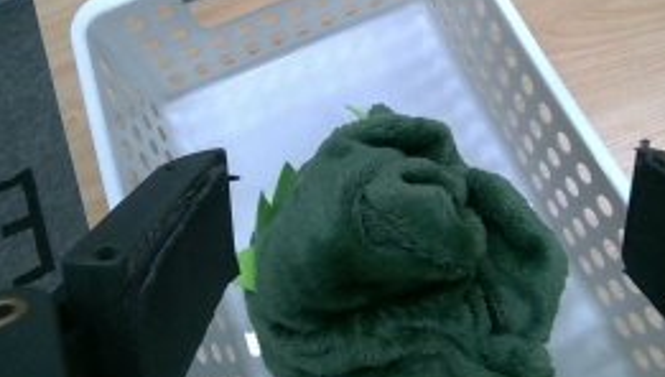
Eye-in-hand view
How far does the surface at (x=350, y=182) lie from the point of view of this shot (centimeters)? 17.4
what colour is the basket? The basket is white.
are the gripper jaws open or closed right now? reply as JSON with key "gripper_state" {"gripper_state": "open"}
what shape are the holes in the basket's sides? They're small rounded holes, roughly oval.
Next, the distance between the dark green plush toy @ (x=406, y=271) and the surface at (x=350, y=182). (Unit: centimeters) 3.2
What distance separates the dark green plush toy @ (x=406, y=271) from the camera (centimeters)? 16.7
